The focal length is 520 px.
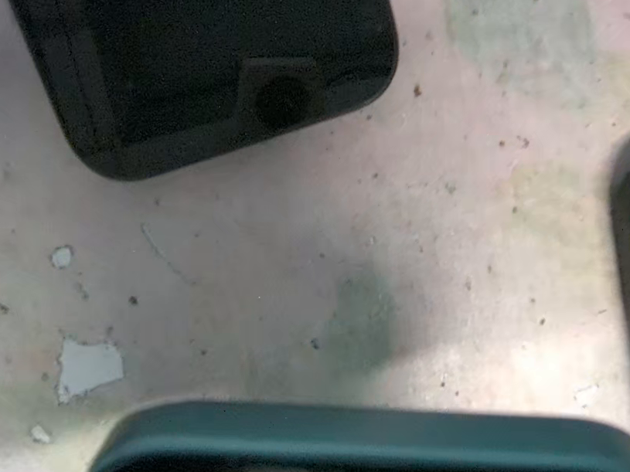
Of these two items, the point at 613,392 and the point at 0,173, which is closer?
the point at 0,173

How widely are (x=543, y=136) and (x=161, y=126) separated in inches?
3.49

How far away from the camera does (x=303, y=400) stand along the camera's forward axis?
5.18 inches

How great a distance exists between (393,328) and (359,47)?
63mm

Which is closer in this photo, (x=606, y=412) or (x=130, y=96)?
(x=130, y=96)

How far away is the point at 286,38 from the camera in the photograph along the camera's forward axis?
11.0 centimetres

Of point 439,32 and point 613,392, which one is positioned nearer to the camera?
point 439,32

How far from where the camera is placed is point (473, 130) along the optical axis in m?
0.121

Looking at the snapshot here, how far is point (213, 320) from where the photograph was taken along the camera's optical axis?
12.6 centimetres

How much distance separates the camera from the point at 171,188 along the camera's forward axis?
12.0 cm

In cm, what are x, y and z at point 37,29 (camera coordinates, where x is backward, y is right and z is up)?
(-10.7, -5.3, 3.7)

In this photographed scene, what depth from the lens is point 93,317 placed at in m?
0.124

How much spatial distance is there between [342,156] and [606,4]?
0.236 ft

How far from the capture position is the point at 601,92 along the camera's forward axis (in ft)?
0.398

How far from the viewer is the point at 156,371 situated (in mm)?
128

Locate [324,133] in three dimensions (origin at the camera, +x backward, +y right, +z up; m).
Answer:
(-0.120, 0.003, 0.022)

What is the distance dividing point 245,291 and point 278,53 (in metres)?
0.051

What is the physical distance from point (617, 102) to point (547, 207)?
0.030 m

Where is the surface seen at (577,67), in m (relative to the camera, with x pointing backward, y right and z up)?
(-0.120, 0.064, 0.038)

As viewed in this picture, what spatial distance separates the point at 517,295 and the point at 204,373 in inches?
3.17

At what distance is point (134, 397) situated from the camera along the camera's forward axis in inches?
5.07
